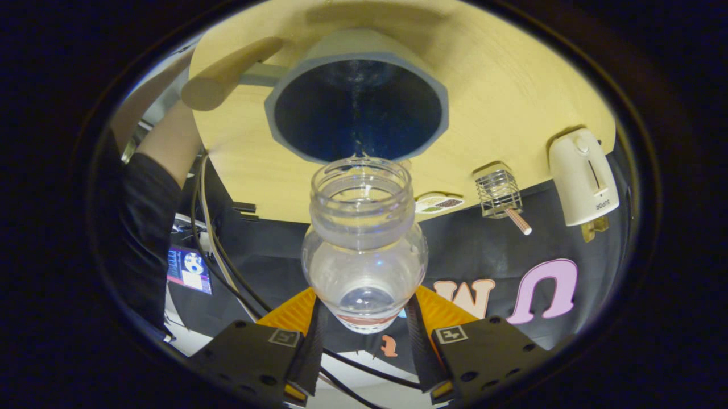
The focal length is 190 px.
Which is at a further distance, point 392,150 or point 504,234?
point 504,234

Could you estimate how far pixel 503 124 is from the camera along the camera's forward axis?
7.54 inches

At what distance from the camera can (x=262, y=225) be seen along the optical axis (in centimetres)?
75.7

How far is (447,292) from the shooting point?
2.525 ft

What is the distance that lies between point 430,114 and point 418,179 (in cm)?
31.7

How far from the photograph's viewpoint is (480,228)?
0.73 meters

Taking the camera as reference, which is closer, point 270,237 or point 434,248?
point 270,237

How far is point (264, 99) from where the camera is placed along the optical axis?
0.15 meters

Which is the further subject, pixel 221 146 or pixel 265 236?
pixel 265 236

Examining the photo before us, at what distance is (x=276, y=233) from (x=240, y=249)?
8.18 inches

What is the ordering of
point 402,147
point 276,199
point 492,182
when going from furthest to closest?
point 276,199 > point 492,182 > point 402,147

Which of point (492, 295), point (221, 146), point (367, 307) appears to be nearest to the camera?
point (367, 307)

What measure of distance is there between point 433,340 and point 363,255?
0.06m

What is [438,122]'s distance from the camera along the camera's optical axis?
8.2 cm

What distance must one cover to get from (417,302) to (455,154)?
11.39 inches

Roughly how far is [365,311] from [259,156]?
0.31m

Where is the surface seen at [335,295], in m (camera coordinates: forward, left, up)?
(0.087, 0.017, -0.050)

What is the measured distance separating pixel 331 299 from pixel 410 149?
111 mm

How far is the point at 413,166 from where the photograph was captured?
1.126ft

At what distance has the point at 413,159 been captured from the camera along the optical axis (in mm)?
318

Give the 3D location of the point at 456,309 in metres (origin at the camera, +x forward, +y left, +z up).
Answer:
(0.091, -0.054, -0.070)

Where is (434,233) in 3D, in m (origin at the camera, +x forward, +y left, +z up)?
(0.915, -0.338, -0.130)

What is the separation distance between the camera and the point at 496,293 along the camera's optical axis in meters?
0.58
